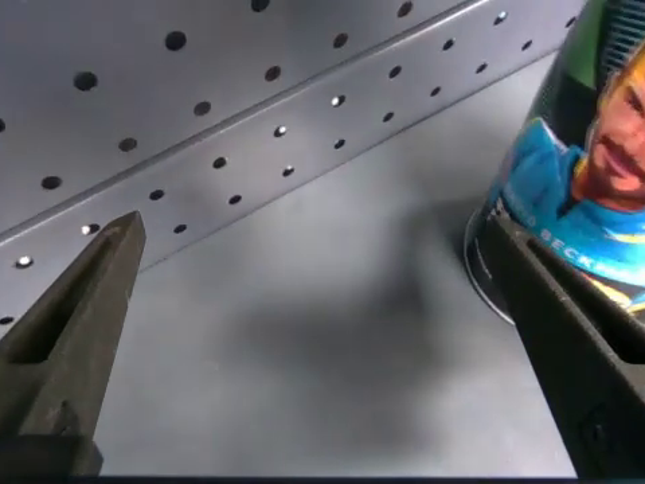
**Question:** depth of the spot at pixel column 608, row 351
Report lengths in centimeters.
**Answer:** 8.6cm.

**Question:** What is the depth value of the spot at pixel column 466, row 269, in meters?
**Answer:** 0.186m.

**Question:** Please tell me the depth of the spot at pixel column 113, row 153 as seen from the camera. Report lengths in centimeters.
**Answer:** 14.5cm.

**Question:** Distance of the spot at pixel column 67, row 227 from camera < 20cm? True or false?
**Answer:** True.

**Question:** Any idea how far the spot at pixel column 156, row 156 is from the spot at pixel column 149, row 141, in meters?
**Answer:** 0.008m.

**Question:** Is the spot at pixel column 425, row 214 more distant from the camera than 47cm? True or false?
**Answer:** False.

